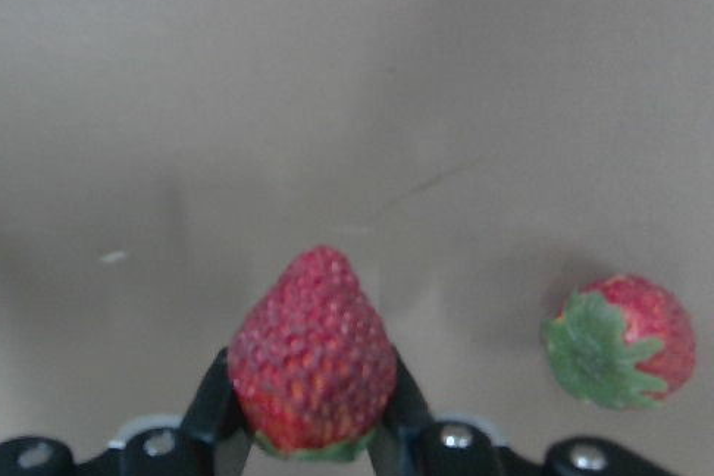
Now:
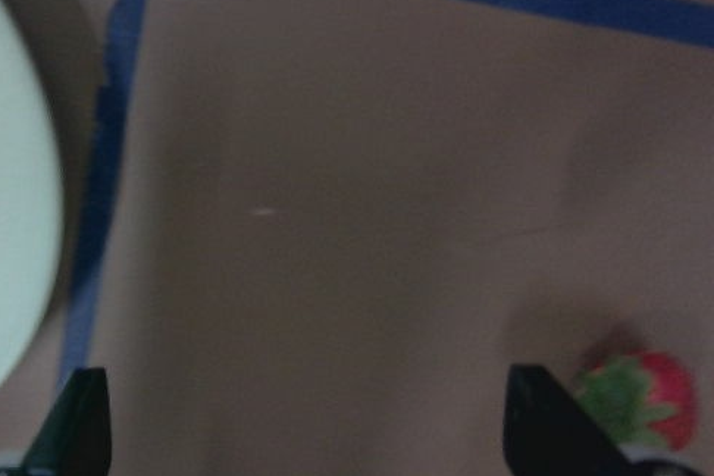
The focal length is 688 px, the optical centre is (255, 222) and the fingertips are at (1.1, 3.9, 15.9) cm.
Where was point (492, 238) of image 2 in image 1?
[387, 206]
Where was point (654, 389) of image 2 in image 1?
[630, 325]
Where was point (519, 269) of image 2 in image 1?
[432, 231]
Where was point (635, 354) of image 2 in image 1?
[595, 289]
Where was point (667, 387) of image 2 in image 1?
[644, 318]
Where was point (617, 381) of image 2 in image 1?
[584, 325]
